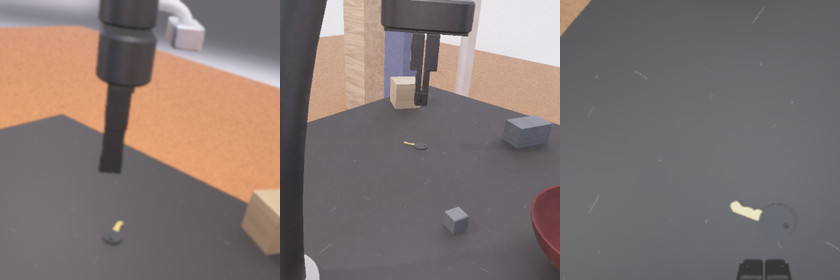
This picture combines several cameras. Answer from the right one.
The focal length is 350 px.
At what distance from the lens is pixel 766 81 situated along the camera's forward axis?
0.253m

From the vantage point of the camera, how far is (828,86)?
0.801ft

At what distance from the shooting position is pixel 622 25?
0.279 meters

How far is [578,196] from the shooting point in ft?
0.905

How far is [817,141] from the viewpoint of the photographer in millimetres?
243

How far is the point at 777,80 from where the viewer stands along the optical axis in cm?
25.2

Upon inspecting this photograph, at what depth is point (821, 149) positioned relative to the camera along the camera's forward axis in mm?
242

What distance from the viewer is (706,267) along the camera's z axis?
0.252m

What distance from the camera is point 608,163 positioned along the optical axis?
10.73 inches
